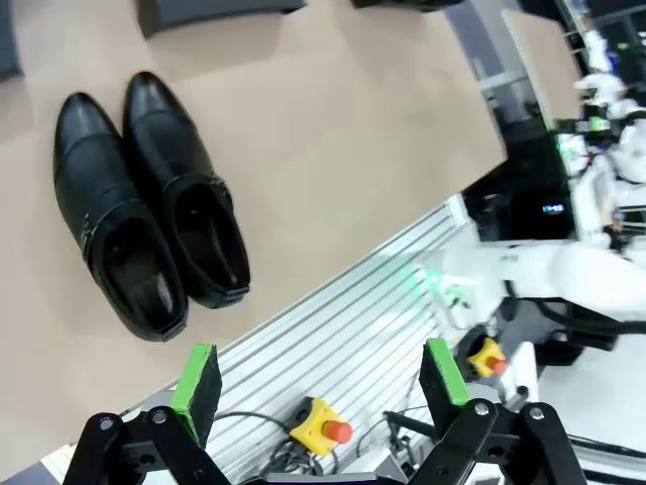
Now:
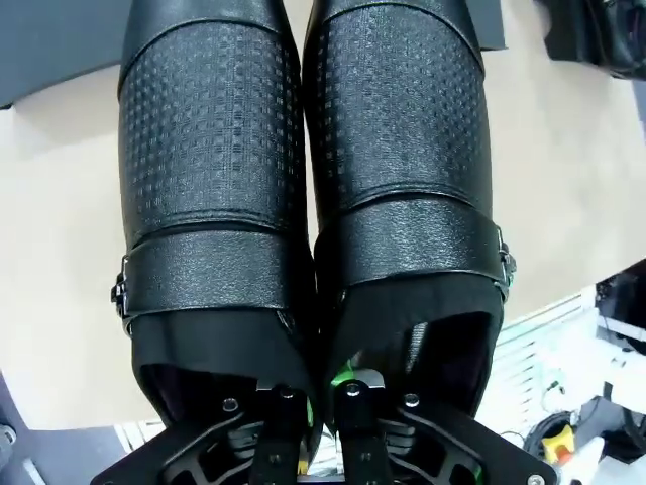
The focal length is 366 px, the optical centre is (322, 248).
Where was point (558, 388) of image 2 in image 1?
[461, 304]
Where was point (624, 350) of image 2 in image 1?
[510, 247]
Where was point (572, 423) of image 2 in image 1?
[492, 335]
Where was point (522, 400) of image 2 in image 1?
[431, 326]
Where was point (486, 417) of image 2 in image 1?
[401, 354]
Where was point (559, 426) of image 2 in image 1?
[479, 341]
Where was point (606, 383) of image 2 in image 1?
[505, 281]
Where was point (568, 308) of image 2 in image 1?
[442, 230]
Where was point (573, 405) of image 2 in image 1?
[484, 316]
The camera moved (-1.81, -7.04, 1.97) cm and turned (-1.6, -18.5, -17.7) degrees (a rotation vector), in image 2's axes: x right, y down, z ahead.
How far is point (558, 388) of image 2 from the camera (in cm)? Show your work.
Same point in image 1: (461, 304)
Lens distortion: too large to triangulate
Depth by eye ≈ 64.9 cm
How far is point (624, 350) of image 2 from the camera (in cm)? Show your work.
Same point in image 1: (510, 247)
Lens distortion: too large to triangulate
Depth by eye ≈ 54.4 cm
